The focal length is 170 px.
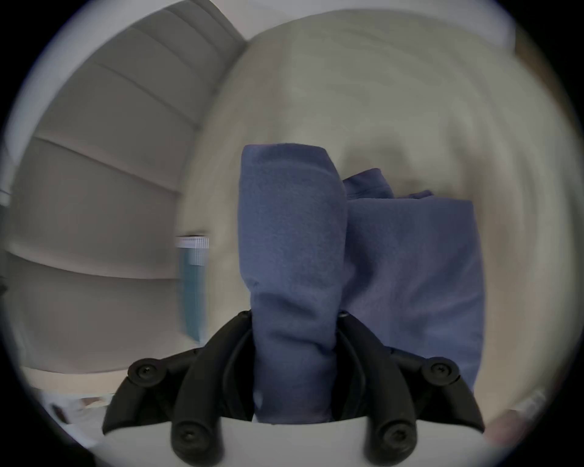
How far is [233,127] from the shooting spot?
273 millimetres

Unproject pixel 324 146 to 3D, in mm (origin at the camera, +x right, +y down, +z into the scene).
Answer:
(36, -100, 178)

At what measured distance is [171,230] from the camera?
9.78 inches

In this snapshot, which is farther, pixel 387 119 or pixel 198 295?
pixel 198 295

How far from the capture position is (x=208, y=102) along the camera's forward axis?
0.964ft

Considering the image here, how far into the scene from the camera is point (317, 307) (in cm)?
7.4

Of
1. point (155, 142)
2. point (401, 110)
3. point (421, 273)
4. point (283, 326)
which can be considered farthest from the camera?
point (155, 142)

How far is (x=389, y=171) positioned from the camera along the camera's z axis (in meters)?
0.141

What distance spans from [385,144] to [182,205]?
32.1 cm

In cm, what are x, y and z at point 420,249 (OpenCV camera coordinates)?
(10.8, 1.2, 11.9)

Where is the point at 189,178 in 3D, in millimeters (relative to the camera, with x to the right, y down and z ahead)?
(-195, -107, 281)

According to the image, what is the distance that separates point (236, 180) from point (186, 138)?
169mm

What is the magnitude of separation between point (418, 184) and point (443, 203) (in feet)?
0.096

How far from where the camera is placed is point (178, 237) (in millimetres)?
260

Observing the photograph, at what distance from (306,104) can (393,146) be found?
138 mm

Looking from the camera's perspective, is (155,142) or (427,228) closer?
(427,228)

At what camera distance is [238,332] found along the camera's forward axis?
7.4 centimetres

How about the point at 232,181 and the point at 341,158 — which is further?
the point at 232,181

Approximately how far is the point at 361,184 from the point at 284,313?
0.431 feet

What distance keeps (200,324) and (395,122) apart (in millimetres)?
394

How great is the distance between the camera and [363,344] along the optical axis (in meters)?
0.063

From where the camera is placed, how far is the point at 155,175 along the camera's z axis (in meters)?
0.218

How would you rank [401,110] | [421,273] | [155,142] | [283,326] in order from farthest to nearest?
[155,142] > [401,110] > [421,273] > [283,326]
